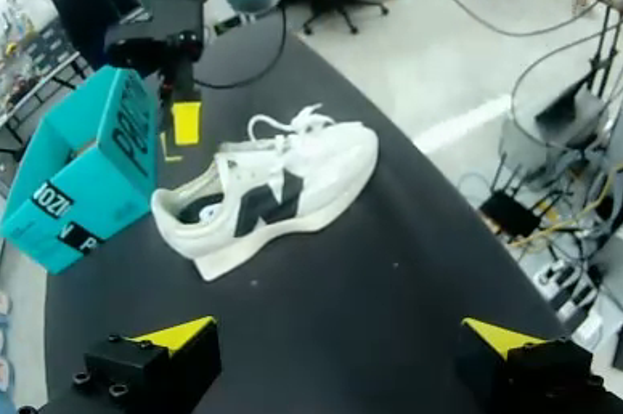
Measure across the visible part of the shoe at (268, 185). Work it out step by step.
Actual size ≈ 13.2 cm
Edge pixels: (236, 142), (304, 232)
Size in pixels = sqrt((304 - 236)^2 + (232 - 142)^2) = 113 px
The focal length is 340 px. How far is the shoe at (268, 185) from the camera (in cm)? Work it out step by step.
Depth = focal length * actual size / size in pixels = 340 * 13.2 / 113 = 39.7 cm
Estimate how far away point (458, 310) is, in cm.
31.4
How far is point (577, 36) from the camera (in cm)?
189.0
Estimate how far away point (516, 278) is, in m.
0.317
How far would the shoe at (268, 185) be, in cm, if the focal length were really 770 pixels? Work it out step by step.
Depth = focal length * actual size / size in pixels = 770 * 13.2 / 113 = 89.9 cm
